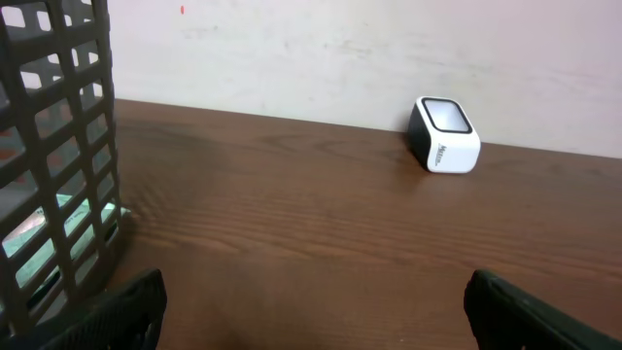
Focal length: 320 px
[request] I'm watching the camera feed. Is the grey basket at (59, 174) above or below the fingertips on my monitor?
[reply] Above.
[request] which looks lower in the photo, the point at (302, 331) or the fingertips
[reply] The point at (302, 331).
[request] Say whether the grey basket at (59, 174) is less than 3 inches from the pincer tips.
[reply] No.
